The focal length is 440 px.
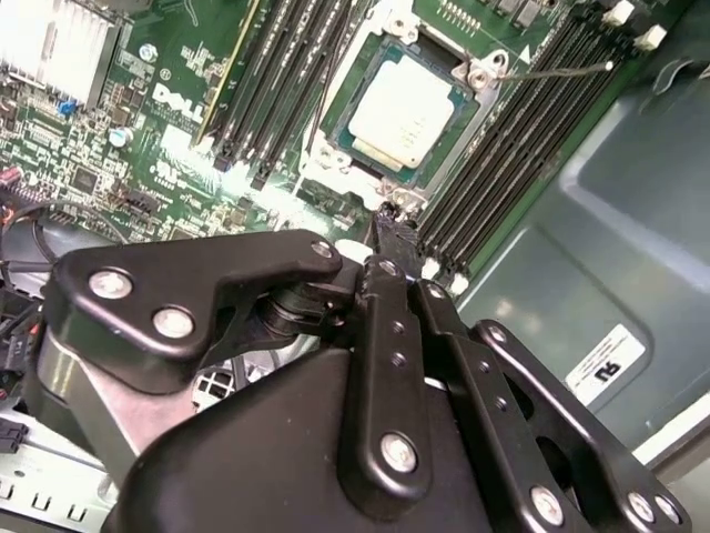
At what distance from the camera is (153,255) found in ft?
0.263

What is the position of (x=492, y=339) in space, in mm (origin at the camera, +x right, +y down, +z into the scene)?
(37, 20, 117)

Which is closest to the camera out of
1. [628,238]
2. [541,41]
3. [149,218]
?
[628,238]

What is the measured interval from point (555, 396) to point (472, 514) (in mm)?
48

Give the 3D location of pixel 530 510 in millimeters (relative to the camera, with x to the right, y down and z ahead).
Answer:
(26, 36, 64)

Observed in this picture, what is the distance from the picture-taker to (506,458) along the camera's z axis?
7.3cm

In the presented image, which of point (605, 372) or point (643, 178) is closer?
point (605, 372)

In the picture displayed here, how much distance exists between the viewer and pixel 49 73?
0.204m

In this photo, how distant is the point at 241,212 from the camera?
0.244 meters

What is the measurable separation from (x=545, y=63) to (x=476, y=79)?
0.034 meters

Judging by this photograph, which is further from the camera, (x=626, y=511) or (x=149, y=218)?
(x=149, y=218)

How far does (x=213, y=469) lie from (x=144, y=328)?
23 millimetres

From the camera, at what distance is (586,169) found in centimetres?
22.6

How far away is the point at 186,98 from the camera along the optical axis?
0.714 feet

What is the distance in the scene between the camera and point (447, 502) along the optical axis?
0.068 metres

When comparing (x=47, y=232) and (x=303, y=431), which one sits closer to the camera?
(x=303, y=431)

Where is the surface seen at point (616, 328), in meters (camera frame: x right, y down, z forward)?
(0.097, 0.023, 0.160)

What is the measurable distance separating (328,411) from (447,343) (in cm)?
4.0

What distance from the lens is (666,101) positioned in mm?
196

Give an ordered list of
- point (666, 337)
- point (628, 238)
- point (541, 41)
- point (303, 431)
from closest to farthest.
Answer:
point (303, 431) < point (666, 337) < point (628, 238) < point (541, 41)

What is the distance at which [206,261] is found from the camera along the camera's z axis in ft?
0.285

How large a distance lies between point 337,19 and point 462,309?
171 millimetres
